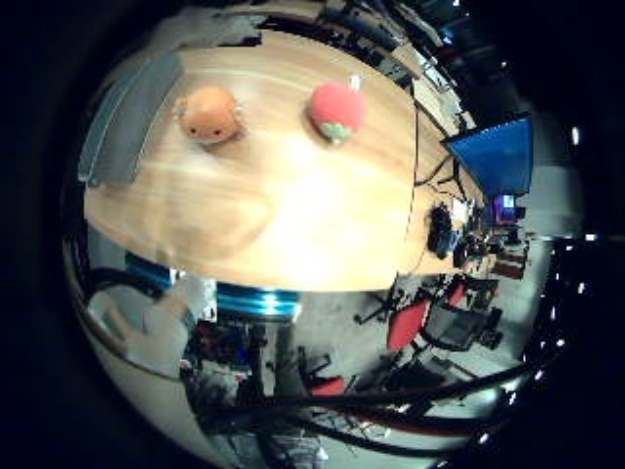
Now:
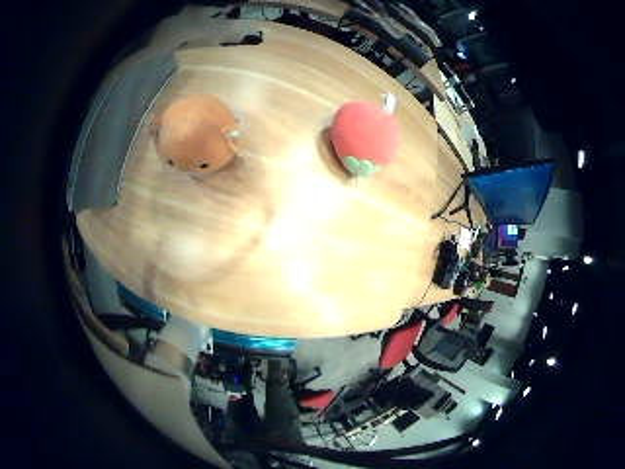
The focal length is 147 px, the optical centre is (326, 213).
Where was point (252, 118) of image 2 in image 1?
[250, 104]
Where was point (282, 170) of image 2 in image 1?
[275, 140]
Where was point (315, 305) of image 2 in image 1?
[309, 254]
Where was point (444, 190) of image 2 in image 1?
[428, 160]
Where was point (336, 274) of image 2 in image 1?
[326, 224]
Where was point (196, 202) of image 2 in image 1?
[208, 170]
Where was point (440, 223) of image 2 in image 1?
[428, 191]
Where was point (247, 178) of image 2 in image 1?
[248, 147]
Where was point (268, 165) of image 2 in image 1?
[265, 136]
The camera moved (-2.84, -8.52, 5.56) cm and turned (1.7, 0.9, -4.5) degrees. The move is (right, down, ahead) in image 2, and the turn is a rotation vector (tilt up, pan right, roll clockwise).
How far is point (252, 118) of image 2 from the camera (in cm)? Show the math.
Match in image 1: (250, 104)
Lens distortion: too large to triangulate
Depth ≈ 20.8 cm
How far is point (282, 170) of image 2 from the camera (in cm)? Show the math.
Match in image 1: (275, 140)
Lens distortion: too large to triangulate
Depth ≈ 23.3 cm
